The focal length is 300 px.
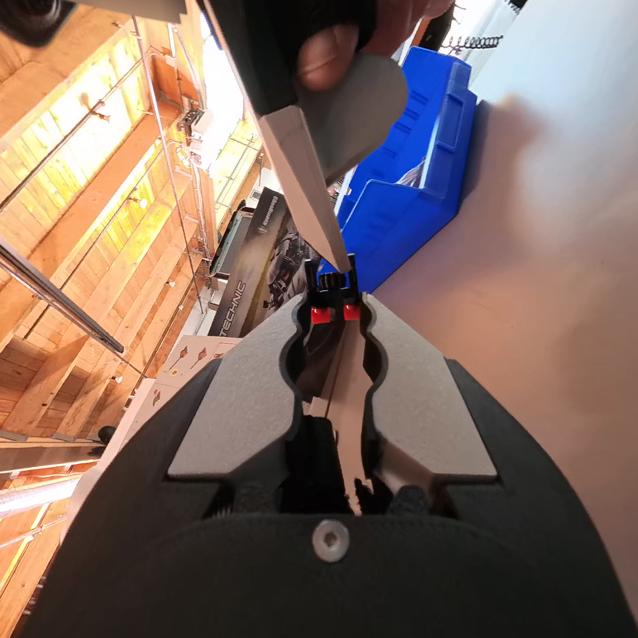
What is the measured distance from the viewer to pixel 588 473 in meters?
0.117

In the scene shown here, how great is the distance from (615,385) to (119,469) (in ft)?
0.571

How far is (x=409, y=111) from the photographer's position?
431 millimetres

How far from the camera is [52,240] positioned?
3408 mm

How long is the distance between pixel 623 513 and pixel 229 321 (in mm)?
604

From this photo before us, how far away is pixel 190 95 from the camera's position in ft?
14.373

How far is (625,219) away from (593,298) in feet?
0.134

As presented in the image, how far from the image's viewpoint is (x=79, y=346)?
4199mm

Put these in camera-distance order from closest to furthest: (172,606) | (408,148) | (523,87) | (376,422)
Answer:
1. (172,606)
2. (376,422)
3. (523,87)
4. (408,148)

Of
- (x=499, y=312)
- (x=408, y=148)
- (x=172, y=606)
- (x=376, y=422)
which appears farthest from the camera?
(x=408, y=148)

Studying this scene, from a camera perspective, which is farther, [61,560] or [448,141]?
[448,141]

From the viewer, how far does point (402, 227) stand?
0.359 m

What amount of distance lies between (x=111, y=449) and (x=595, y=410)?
681mm

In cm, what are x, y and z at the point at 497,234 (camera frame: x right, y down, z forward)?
(14.5, -6.8, 23.9)

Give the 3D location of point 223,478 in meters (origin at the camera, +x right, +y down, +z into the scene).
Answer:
(-0.019, 0.033, 0.062)

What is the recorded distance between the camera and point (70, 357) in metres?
4.118

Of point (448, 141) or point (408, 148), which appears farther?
point (408, 148)

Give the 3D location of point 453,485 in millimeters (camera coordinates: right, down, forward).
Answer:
(28, 34, 59)

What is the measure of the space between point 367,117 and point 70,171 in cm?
448.0

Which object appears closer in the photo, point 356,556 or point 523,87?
point 356,556

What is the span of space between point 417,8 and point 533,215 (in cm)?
14.8

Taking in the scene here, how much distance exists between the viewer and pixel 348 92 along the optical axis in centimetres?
11.4

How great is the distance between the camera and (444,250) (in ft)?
1.058
